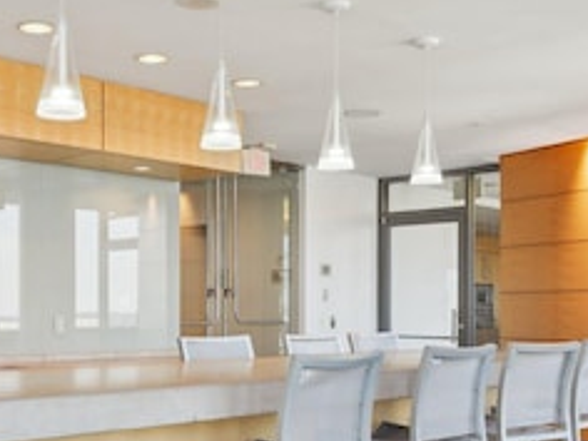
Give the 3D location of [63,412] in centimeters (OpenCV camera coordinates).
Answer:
(-56, 47, 206)

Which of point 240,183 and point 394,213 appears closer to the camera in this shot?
point 240,183

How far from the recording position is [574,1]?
441 cm

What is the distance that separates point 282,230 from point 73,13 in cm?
471

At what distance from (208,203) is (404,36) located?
3.59 meters

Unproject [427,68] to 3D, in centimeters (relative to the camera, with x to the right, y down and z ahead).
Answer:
(77, -87, 548)

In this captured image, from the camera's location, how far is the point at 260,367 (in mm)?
3361

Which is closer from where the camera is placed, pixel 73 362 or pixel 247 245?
pixel 73 362

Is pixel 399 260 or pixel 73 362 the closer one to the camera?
pixel 73 362

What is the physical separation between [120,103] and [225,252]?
2687 mm

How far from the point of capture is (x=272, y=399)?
2.61 metres

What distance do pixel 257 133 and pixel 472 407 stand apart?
14.9ft

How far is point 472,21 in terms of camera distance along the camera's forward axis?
4650 mm

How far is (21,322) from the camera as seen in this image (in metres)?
5.57

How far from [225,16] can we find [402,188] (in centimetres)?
563

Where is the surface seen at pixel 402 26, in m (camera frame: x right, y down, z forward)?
(0.53, -0.96, 4.68)

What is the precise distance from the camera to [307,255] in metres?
8.88

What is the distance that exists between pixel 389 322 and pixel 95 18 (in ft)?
20.0

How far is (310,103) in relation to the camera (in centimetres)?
635

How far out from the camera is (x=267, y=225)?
861 centimetres

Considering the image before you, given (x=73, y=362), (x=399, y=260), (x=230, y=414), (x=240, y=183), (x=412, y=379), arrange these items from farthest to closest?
(x=399, y=260) → (x=240, y=183) → (x=73, y=362) → (x=412, y=379) → (x=230, y=414)

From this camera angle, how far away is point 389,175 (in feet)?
31.9

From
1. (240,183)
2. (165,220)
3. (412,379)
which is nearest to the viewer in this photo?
(412,379)
